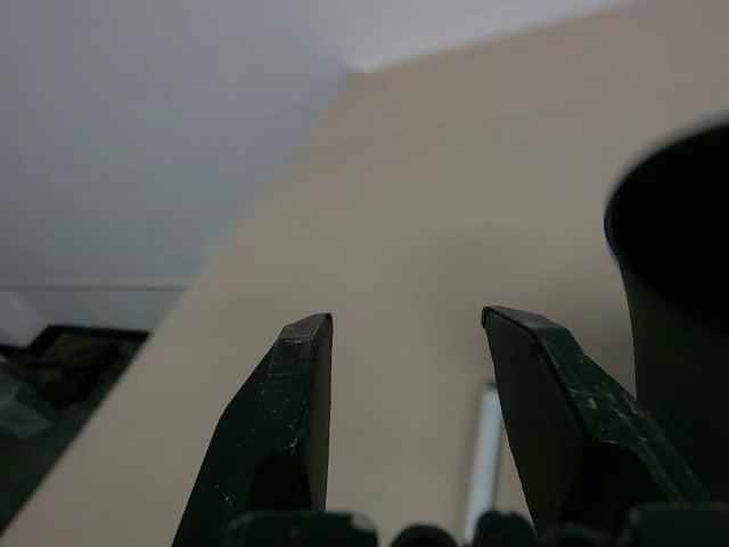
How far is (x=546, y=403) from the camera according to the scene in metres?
0.070

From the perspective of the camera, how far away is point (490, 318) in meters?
0.101

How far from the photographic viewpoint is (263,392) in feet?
0.220

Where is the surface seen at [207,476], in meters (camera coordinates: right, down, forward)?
(-0.021, 0.026, 0.059)

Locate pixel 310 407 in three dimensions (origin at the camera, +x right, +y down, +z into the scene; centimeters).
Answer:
(-0.8, 1.9, 6.6)

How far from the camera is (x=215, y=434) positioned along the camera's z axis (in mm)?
62

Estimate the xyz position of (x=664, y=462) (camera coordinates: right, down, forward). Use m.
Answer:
(0.039, 0.024, 0.058)

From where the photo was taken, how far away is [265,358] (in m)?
0.074

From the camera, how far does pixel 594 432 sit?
60mm

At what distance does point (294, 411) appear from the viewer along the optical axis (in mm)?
64

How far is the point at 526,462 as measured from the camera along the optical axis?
0.079m

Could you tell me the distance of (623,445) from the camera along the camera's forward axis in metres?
0.059
